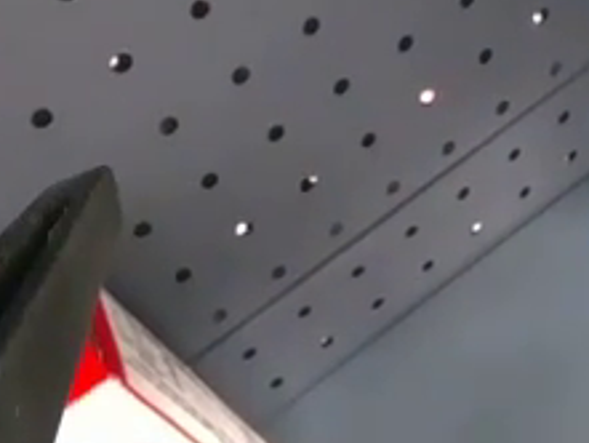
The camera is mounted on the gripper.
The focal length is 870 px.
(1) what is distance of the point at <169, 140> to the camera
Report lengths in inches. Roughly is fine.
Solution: 10 in
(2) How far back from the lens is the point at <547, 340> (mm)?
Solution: 343 mm
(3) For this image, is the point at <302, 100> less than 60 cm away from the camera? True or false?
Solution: true
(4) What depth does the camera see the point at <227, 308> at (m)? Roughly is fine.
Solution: 0.31 m
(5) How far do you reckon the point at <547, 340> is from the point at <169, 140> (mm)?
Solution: 177 mm
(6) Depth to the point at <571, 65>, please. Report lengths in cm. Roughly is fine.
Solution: 32 cm
